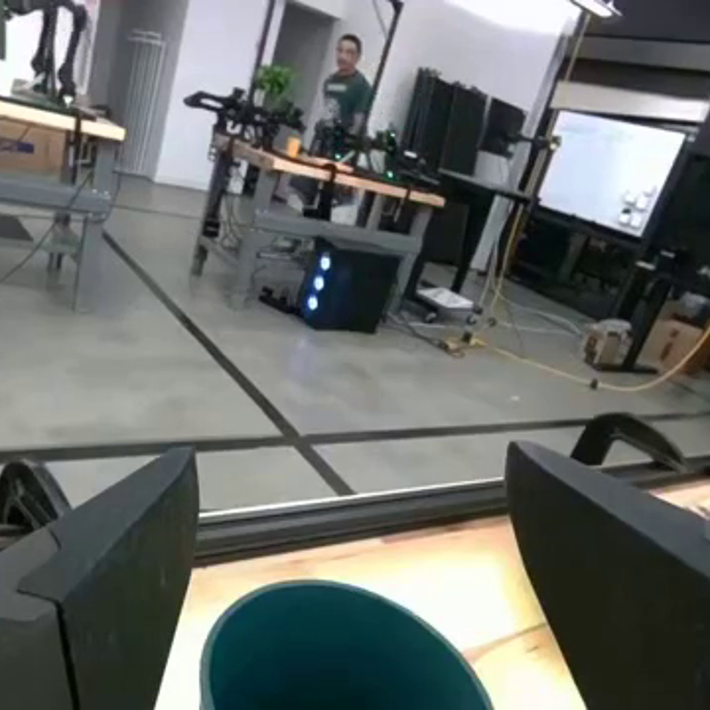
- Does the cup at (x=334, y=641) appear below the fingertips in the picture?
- Yes.
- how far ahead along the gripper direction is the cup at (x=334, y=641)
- 61 millimeters.
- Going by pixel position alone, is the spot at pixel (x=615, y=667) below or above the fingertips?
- Below.
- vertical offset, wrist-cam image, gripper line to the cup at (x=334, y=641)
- Down by 95 millimeters.
